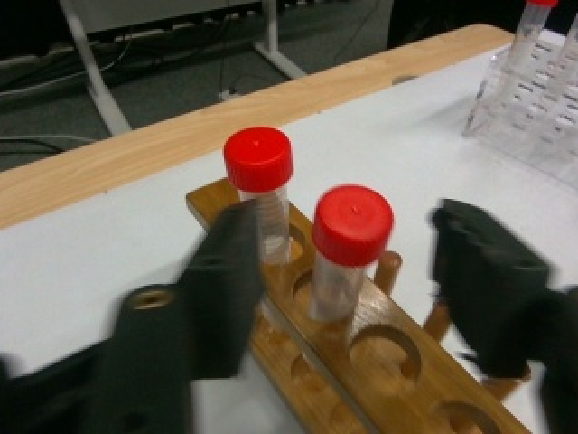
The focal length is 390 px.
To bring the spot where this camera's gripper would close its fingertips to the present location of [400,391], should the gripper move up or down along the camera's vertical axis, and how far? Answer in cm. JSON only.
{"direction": "down", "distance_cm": 4.5}

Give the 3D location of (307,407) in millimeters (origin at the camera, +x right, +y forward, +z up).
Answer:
(9, 179, -87)

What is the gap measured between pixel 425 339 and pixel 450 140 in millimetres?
268

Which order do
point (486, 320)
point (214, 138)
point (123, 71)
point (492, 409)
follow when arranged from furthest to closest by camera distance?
point (123, 71)
point (214, 138)
point (492, 409)
point (486, 320)

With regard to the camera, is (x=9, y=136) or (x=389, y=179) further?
(x=9, y=136)

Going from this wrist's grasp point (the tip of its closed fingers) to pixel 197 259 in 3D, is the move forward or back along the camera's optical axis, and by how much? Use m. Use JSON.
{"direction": "back", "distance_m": 0.035}

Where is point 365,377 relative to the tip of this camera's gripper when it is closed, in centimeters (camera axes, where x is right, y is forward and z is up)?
(0.7, 0.6, -4.1)

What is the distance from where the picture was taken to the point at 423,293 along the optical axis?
0.24 metres

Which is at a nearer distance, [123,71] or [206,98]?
[206,98]

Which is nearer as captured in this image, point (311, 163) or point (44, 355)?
point (44, 355)

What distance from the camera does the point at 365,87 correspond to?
1.484 feet

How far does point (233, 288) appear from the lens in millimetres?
75

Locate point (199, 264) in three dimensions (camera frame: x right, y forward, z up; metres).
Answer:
(-0.017, 0.075, -0.009)

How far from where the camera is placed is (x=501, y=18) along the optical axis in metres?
1.17

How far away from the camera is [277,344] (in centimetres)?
19.9

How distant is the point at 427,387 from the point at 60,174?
1.117ft

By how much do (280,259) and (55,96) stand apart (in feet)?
5.80

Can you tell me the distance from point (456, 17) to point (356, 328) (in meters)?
1.55

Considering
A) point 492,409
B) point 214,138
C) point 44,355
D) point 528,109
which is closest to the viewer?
point 492,409

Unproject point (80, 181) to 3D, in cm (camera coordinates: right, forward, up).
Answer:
(-17.5, 33.9, 3.0)

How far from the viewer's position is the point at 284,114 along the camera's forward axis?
0.41m

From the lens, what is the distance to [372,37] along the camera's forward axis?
1.98 metres

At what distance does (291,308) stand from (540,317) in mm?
81

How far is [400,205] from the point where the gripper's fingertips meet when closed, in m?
0.19

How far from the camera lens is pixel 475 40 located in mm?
548

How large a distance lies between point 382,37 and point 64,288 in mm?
2084

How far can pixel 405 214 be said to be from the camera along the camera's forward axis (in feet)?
0.93
